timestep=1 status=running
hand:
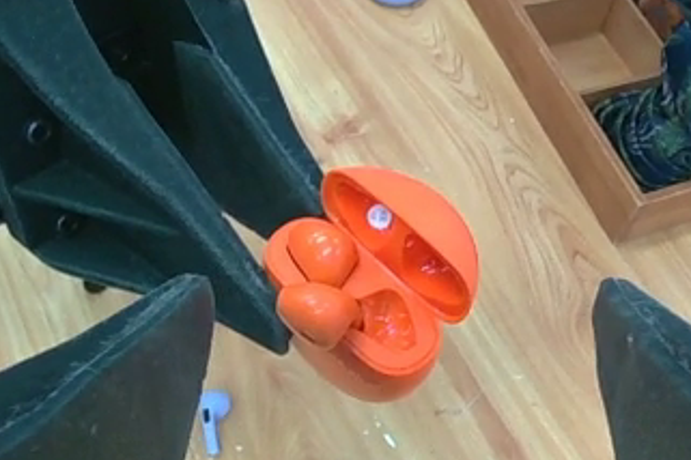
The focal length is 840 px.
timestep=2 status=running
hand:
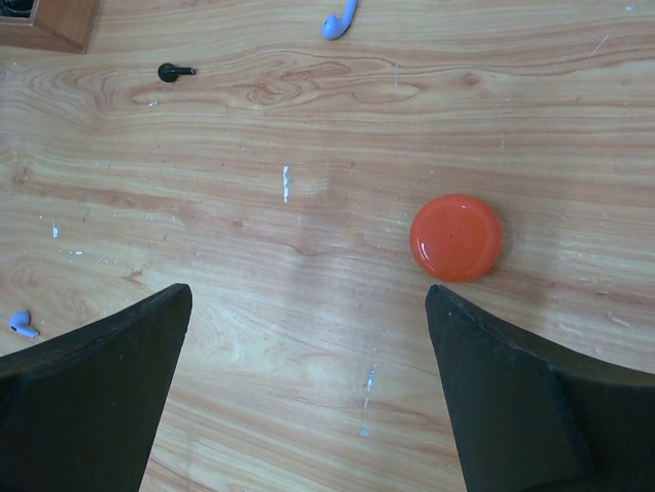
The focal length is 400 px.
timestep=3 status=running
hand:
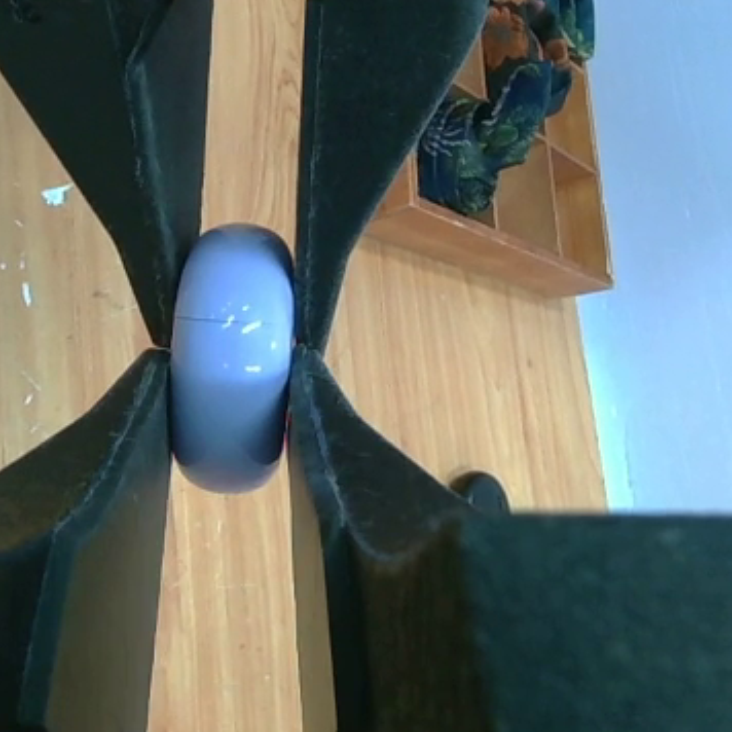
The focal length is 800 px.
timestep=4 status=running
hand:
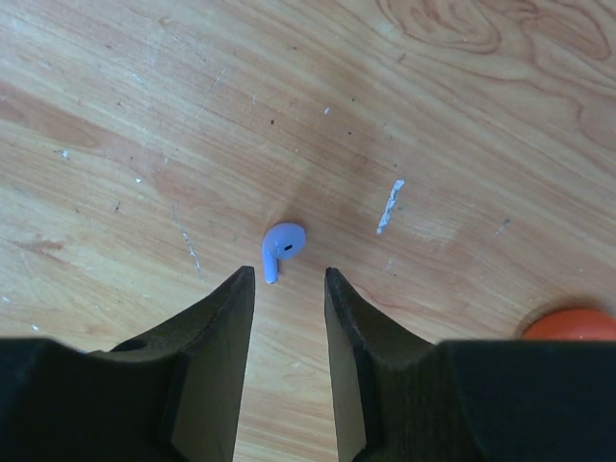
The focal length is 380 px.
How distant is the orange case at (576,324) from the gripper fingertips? 5.3 in.
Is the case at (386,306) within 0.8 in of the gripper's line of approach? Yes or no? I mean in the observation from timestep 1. No.
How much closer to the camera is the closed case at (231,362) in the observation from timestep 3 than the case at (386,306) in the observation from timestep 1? 2.5 in.
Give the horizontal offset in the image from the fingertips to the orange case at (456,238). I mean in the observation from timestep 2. Right 3.1 in.
